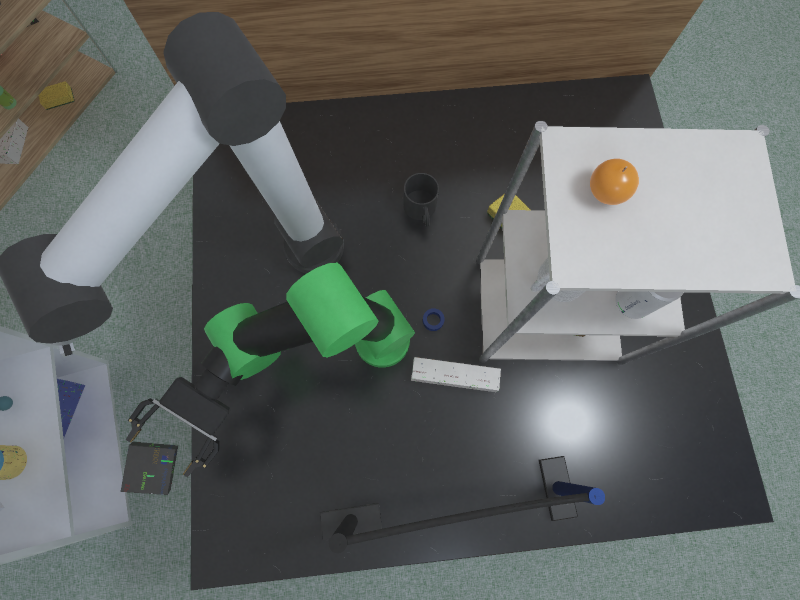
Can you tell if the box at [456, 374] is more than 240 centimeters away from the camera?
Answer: no
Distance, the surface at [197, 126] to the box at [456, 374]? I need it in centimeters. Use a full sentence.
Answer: As the crow flies, the surface at [197, 126] to the box at [456, 374] is 73.0 centimeters.
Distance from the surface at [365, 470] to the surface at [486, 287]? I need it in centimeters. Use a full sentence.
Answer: As the crow flies, the surface at [486, 287] to the surface at [365, 470] is 49.6 centimeters.
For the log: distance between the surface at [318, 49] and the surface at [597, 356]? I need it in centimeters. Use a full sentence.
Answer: Measured in 3D, the distance from the surface at [318, 49] to the surface at [597, 356] is 95.5 centimeters.
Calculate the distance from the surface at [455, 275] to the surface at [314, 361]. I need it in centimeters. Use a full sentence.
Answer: From the surface at [455, 275] to the surface at [314, 361] it is 38.8 centimeters.
